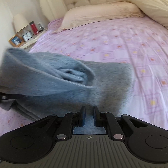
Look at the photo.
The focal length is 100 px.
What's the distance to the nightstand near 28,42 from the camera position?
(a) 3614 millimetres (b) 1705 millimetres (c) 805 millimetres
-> c
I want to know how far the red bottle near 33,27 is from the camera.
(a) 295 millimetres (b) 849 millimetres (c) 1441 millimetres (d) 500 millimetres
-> b
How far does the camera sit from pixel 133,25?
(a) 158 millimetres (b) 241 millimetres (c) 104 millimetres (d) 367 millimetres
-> d
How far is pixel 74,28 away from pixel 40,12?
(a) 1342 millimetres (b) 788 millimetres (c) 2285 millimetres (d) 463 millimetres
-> b
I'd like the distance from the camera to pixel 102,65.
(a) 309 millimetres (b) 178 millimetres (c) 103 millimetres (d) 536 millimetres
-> b
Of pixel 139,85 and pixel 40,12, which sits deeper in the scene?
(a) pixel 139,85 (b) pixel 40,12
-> b
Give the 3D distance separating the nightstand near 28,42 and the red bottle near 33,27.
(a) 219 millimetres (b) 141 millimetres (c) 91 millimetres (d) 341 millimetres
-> a
